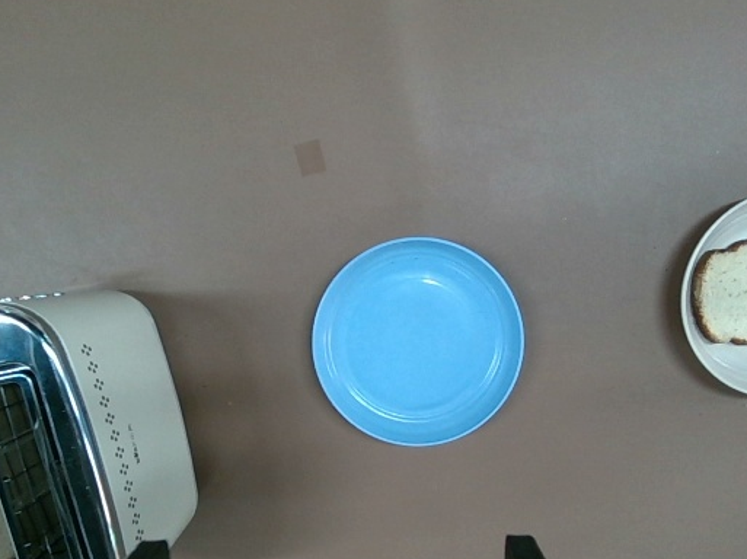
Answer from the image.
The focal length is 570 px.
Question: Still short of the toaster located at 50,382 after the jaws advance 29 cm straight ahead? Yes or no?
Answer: No

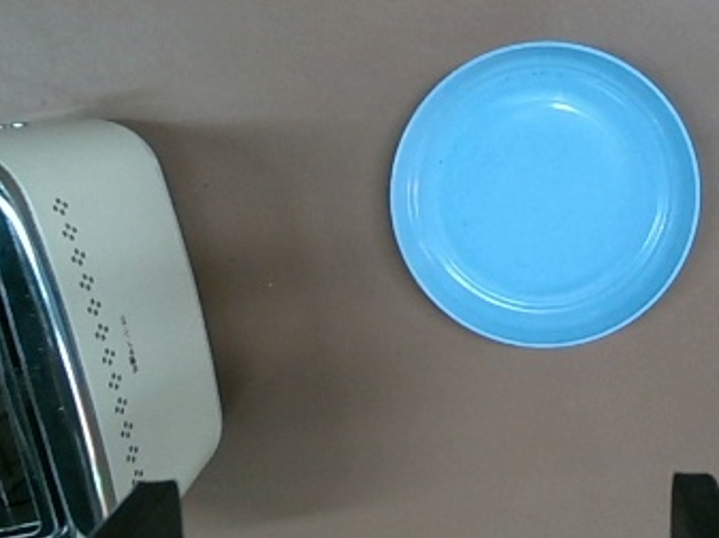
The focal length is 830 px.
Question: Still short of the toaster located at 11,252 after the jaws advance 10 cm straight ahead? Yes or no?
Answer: Yes

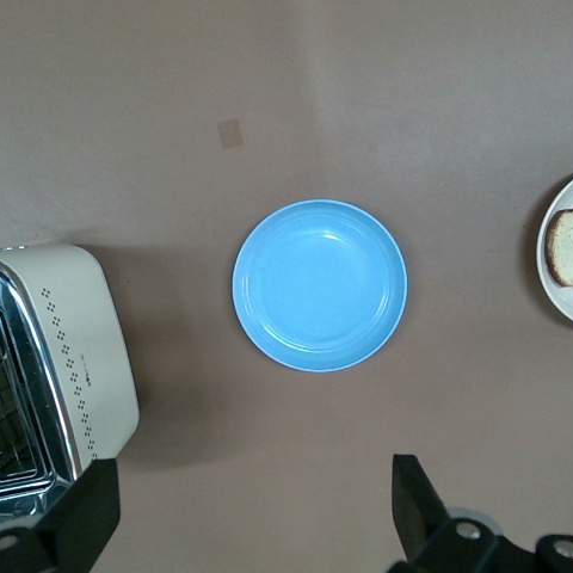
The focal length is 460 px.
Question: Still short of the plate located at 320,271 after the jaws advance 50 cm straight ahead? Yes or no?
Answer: No

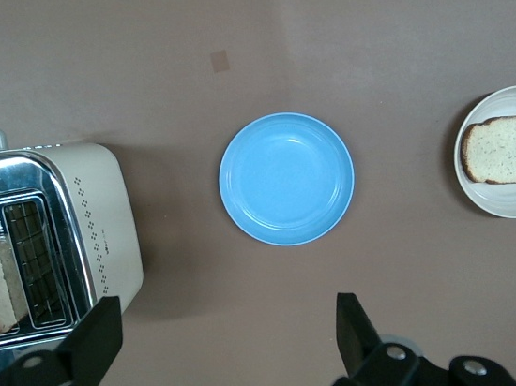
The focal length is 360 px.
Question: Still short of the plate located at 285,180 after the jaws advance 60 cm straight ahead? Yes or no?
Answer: No

